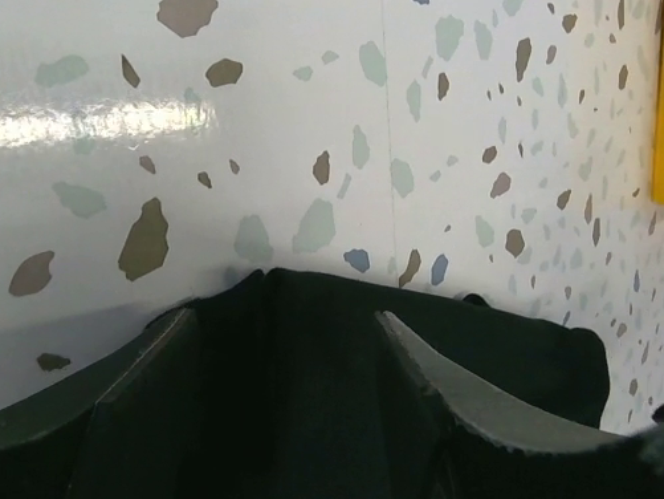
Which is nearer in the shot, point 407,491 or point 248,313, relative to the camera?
point 407,491

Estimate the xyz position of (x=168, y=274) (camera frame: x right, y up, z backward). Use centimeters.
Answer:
(-5.1, -0.8, -16.1)

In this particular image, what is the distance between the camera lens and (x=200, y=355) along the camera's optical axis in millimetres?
159

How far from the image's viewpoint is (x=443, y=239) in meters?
0.25

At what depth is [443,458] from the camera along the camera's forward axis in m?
0.07

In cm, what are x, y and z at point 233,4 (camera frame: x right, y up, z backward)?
(-3.2, 7.9, -16.3)

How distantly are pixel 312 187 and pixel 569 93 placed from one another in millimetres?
213

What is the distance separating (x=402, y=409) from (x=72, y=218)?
10.1cm

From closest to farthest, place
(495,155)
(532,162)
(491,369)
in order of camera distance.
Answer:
(491,369), (495,155), (532,162)

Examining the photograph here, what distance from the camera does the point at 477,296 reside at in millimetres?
270

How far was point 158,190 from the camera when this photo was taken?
155 mm

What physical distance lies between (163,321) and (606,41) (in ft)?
1.16

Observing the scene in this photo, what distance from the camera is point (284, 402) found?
172mm

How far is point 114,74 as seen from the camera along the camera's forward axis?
14.2 centimetres

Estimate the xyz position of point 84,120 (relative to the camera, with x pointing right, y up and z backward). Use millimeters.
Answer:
(-68, 36, -138)

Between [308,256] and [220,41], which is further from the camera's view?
[308,256]

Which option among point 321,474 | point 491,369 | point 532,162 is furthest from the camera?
point 532,162

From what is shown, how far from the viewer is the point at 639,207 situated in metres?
0.42

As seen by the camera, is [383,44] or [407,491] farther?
[383,44]

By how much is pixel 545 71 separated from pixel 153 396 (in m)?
0.29

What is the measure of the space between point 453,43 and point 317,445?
0.18 metres

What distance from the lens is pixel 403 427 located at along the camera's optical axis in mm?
104

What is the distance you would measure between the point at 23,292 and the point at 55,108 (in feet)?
0.16
